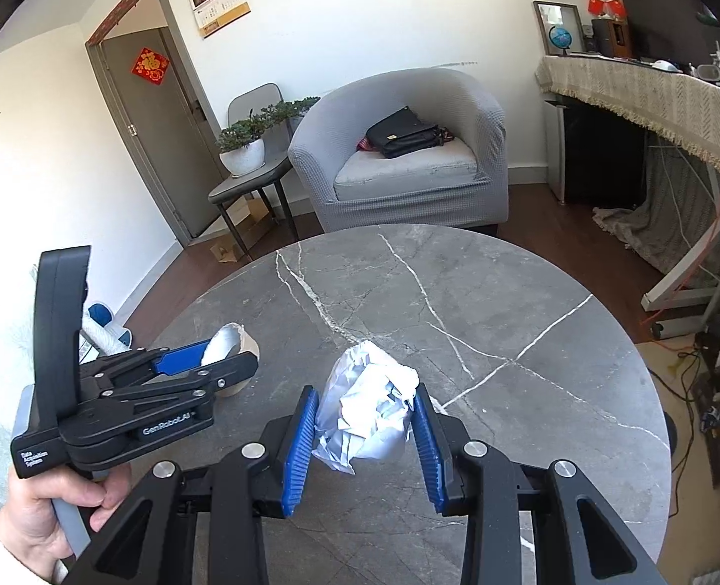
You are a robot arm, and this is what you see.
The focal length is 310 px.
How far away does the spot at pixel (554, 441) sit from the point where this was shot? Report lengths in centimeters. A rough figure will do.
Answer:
About 12 centimeters
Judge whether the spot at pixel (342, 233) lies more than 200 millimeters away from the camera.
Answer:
Yes
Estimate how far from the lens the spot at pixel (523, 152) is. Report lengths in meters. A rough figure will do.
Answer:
About 1.27 meters
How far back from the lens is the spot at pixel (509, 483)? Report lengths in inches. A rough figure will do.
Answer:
About 2 inches
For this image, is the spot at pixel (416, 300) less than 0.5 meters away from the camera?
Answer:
Yes
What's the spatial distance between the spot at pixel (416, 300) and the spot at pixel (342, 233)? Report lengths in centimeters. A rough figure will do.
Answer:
About 15 centimeters
